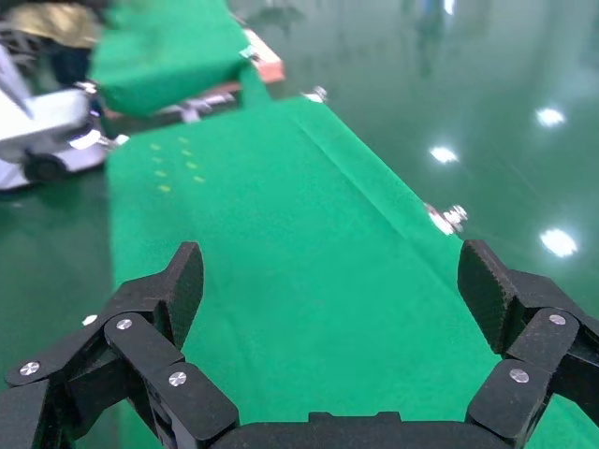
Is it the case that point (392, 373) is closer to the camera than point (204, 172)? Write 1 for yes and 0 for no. 1
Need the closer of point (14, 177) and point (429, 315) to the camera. point (429, 315)
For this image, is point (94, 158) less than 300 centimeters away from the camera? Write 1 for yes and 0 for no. 1
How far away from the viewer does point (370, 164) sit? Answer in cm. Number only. 85.1
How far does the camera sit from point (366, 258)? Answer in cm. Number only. 67.0
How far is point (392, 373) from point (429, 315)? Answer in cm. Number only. 10.4
